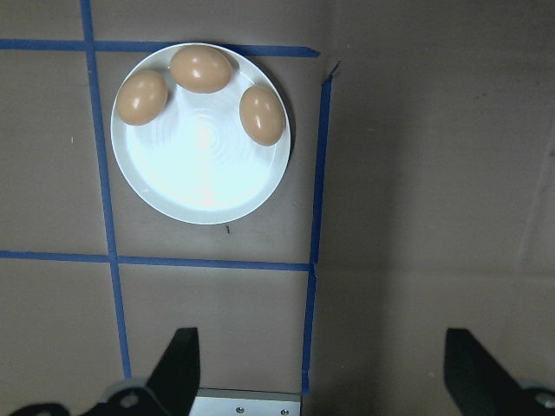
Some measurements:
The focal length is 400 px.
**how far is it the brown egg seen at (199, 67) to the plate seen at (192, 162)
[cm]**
It comes to 10.3 cm.

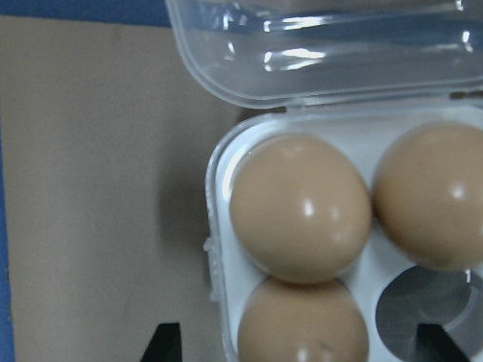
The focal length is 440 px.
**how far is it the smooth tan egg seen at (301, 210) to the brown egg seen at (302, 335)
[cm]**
It comes to 3.8 cm.

